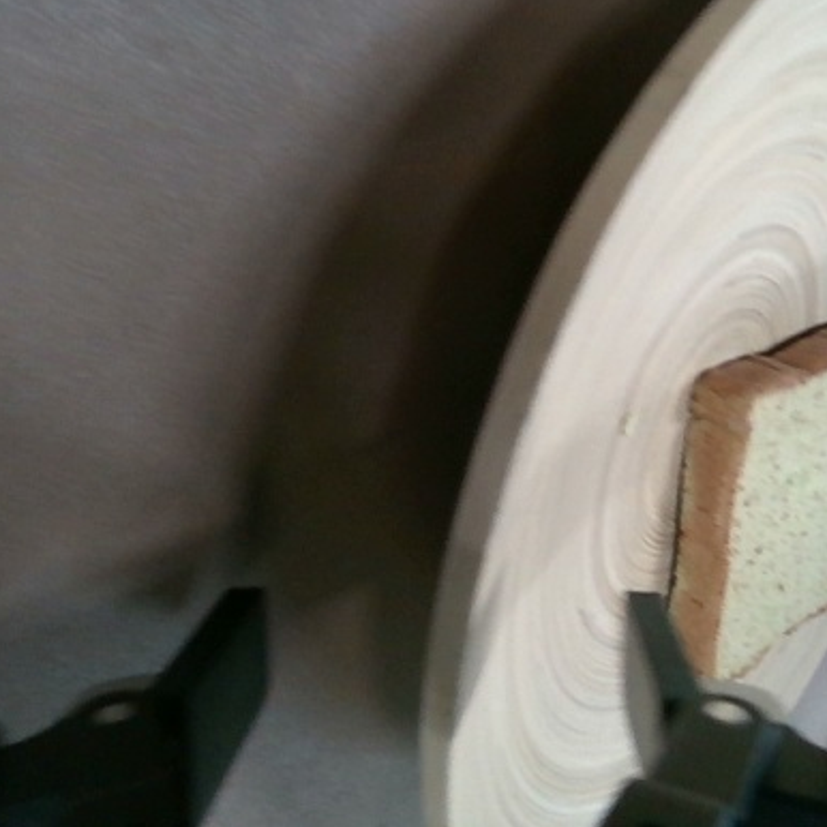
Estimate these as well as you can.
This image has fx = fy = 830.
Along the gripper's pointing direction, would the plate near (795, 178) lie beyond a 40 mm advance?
yes
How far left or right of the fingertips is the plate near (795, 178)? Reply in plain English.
The left/right displacement of the plate near (795, 178) relative to the tool tip is 96 mm right.
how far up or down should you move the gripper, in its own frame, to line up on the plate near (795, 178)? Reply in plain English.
In the tool frame, the up-or-down offset from the tool line to the plate near (795, 178) is 103 mm up.
